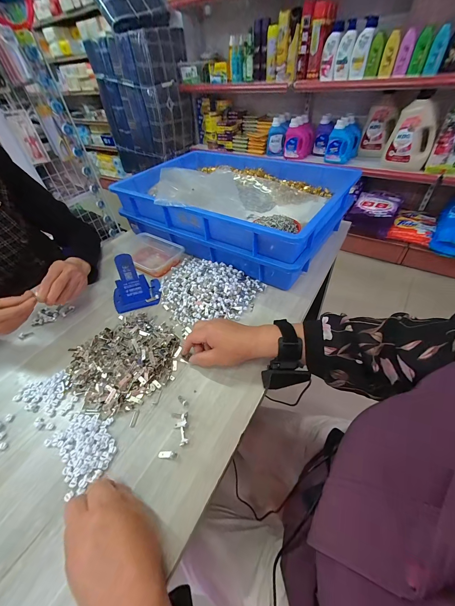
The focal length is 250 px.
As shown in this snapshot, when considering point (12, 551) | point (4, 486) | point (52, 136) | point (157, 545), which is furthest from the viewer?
point (52, 136)

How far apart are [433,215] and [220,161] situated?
1.523 meters

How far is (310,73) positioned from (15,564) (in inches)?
75.16

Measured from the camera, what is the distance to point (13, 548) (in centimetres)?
26.8

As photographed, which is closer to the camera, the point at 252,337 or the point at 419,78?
the point at 252,337

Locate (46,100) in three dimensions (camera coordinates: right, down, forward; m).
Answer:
(-0.911, -1.021, 1.235)

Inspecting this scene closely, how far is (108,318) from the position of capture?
1.648 ft

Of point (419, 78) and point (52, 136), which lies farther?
point (52, 136)

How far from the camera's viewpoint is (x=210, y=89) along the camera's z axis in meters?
1.770

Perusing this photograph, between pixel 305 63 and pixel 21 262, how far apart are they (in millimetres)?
1628

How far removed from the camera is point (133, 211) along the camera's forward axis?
0.655 meters

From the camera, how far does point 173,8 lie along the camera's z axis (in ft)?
5.335

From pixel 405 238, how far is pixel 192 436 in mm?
1646

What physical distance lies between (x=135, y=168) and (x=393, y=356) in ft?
8.462

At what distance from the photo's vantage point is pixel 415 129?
3.765ft

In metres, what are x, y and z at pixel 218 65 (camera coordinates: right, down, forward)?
(-0.062, -1.574, 1.627)

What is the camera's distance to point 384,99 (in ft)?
4.127

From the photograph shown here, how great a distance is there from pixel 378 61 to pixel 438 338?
1.397m

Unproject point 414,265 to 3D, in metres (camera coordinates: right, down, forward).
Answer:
(1.150, -0.228, 1.508)

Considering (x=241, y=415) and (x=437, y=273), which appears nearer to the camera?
(x=241, y=415)

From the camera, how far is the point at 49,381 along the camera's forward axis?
0.403m

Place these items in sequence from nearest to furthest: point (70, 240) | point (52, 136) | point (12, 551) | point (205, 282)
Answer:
point (12, 551)
point (205, 282)
point (70, 240)
point (52, 136)

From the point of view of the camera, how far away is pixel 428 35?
846 mm
